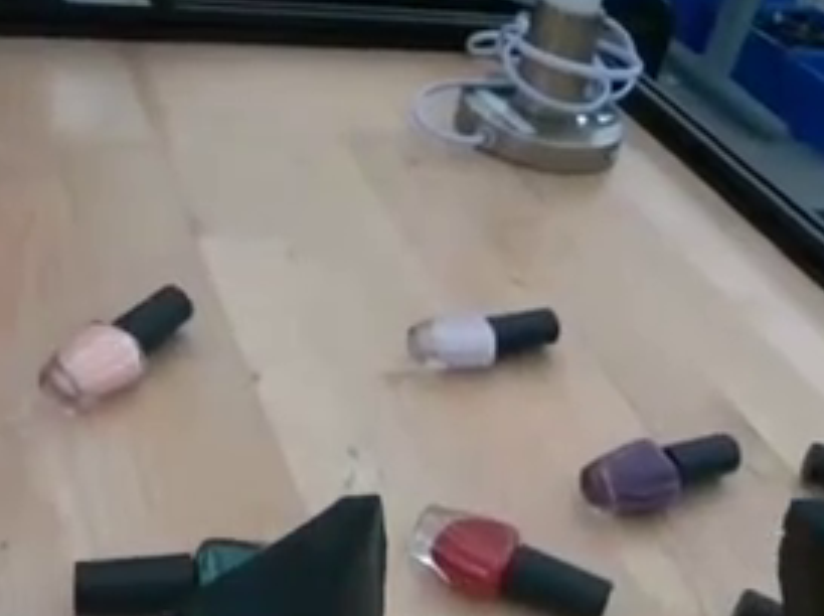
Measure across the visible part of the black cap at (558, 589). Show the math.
Physical span ≈ 3.1 cm
Edge pixels: (505, 568), (604, 607)
Span in the image = √((604 − 505)² + (607 − 568)²) = 106 px
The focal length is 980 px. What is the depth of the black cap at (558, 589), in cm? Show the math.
Distance = focal length × physical span ÷ span in the image = 980 × 3.1 ÷ 106 = 28.7 cm
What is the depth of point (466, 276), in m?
0.44
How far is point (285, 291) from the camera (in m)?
0.40
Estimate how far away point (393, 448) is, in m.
0.34
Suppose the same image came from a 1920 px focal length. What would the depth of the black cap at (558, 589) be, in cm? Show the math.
Distance = focal length × physical span ÷ span in the image = 1920 × 3.1 ÷ 106 = 56.2 cm
